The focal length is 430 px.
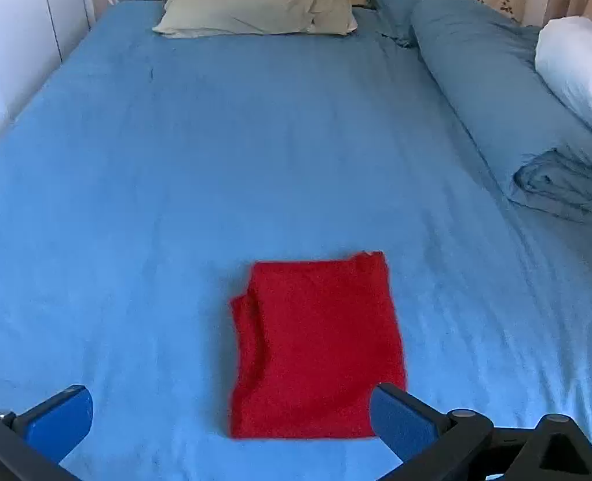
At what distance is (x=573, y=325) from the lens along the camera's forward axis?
0.65 m

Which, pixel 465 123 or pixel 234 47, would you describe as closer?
pixel 465 123

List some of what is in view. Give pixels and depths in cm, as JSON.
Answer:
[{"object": "red garment", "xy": [314, 345], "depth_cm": 56.6}, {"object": "blue bed", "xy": [132, 212], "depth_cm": 71.8}]

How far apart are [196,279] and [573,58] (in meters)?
0.93

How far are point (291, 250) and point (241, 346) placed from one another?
0.20m

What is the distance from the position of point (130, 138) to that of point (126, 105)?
0.507 feet

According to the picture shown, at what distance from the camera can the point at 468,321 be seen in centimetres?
63.2

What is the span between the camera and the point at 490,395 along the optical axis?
548 millimetres

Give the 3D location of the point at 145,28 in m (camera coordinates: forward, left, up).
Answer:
(1.293, 0.493, 0.750)

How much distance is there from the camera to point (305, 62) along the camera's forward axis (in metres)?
1.19

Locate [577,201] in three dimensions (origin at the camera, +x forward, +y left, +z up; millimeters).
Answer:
(829, -650, 106)

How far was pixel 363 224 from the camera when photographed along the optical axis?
752mm

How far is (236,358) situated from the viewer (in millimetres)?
552

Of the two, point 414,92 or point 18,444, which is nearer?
point 18,444

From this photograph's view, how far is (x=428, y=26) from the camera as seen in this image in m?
1.21

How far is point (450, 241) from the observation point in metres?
0.75

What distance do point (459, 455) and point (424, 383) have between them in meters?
0.52

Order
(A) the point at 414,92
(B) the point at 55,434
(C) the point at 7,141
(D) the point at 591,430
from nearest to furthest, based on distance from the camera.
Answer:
(B) the point at 55,434
(D) the point at 591,430
(C) the point at 7,141
(A) the point at 414,92
